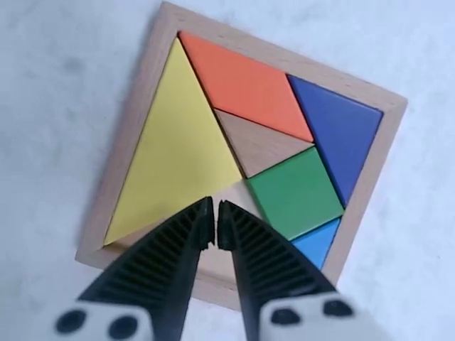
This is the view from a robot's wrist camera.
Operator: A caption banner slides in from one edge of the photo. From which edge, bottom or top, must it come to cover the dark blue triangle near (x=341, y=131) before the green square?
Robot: top
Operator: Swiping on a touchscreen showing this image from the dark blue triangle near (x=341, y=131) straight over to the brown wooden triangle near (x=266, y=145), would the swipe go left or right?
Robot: left
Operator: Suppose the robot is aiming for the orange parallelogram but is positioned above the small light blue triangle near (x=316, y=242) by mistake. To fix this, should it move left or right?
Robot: left
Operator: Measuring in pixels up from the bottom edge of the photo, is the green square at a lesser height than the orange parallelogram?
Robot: yes
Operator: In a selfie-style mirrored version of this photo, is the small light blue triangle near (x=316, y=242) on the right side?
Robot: no
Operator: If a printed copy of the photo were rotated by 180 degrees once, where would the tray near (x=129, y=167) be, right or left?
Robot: right
